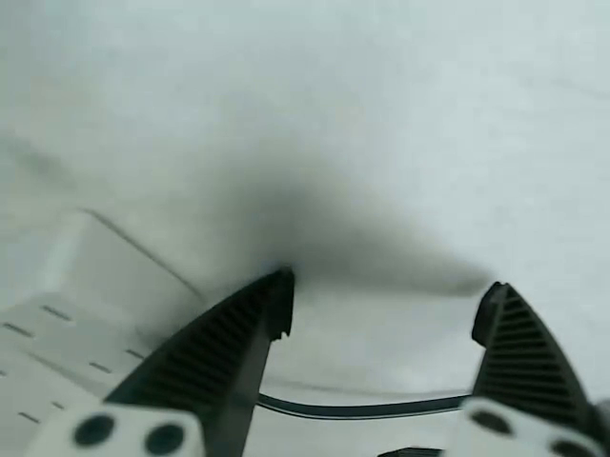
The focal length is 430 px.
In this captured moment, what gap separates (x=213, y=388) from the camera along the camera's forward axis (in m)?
0.084

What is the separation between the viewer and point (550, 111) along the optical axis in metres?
0.083

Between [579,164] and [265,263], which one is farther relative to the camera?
[265,263]

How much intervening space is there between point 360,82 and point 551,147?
0.044 m

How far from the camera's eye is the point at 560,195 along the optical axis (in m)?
0.099

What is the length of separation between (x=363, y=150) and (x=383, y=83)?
1.5 cm

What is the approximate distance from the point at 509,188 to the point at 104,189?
0.092 metres

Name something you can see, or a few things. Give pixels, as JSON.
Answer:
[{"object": "white outlet block", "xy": [56, 333]}, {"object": "black cord", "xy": [362, 409]}]

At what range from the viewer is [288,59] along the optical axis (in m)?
0.076

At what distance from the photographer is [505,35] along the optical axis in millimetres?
72

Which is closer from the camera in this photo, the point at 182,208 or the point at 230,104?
the point at 230,104

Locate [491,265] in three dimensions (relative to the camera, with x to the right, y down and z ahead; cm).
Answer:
(5.2, 1.2, 11.8)

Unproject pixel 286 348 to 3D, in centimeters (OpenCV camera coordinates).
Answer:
(-0.5, 4.5, 15.4)

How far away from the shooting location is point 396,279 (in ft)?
0.404

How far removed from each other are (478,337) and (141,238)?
95 millimetres

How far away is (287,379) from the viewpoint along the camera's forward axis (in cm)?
17.1

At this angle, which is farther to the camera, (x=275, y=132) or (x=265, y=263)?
(x=265, y=263)

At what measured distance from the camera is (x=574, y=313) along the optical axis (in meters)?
0.135
